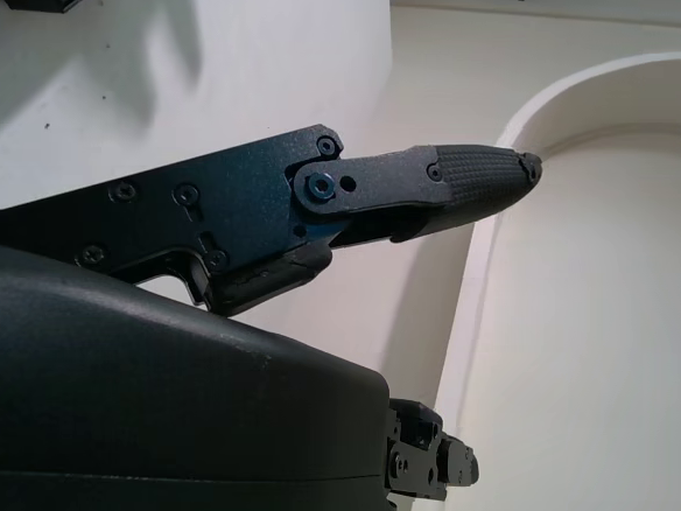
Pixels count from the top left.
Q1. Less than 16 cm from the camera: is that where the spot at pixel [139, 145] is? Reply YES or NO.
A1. NO

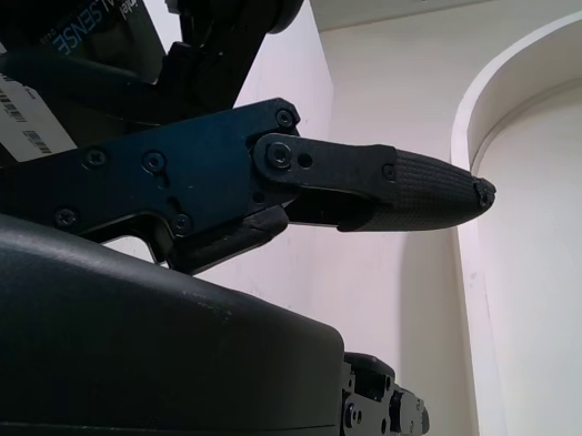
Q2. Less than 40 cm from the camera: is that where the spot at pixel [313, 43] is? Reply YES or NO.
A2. NO

